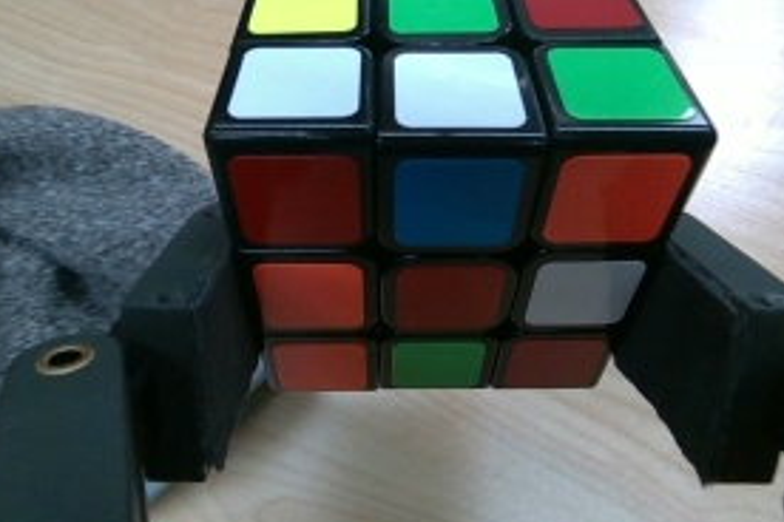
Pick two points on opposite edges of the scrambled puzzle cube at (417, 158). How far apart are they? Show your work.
Actual span ~ 5.5 cm
Opposite edges: (211, 161), (708, 154)
Apparent span = sqrt((708 - 211)**2 + (161 - 154)**2) = 497 px
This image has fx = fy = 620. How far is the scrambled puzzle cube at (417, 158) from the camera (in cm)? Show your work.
Depth = focal length * actual span / apparent span = 620 * 5.5 / 497 = 6.9 cm
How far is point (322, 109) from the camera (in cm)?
6.8
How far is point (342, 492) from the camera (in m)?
0.162
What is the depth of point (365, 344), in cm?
9.0
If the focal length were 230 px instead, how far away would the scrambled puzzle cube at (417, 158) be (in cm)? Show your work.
Depth = focal length * actual span / apparent span = 230 * 5.5 / 497 = 2.5 cm
